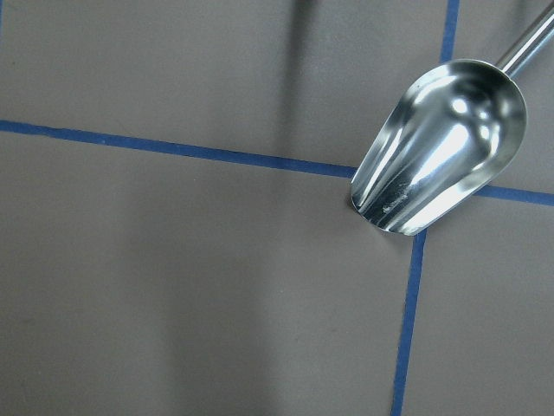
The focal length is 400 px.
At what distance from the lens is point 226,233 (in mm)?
352

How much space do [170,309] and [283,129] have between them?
187mm

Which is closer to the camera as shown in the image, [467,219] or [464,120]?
[464,120]

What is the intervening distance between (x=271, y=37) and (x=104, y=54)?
0.491ft

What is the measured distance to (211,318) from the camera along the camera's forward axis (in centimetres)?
35.2

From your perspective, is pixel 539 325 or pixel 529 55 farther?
pixel 539 325

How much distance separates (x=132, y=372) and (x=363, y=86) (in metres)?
0.323

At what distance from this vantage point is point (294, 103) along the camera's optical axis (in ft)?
1.152

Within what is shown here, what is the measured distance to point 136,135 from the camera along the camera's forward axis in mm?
355

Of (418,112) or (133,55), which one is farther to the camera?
(133,55)

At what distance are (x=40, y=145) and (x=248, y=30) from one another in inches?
8.33

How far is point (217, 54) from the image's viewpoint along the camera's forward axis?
0.353 meters

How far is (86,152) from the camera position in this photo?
357 mm

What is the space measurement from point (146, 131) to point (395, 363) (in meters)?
0.298

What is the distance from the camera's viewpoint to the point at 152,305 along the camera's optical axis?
354 mm

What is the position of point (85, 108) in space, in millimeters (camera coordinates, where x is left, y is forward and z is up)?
(172, 357, 87)

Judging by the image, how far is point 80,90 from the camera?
357mm

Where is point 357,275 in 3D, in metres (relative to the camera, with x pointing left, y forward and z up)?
(-0.069, 0.349, -0.060)

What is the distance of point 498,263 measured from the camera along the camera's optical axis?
34.5 cm

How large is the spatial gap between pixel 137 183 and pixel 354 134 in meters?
0.196

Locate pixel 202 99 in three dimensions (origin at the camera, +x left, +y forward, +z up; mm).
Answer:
(66, 354, 95)
